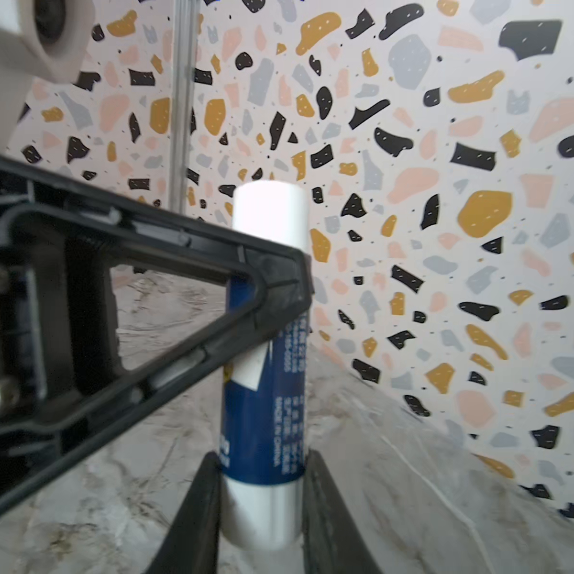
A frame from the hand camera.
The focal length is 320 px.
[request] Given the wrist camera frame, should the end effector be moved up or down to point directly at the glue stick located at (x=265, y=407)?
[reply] up
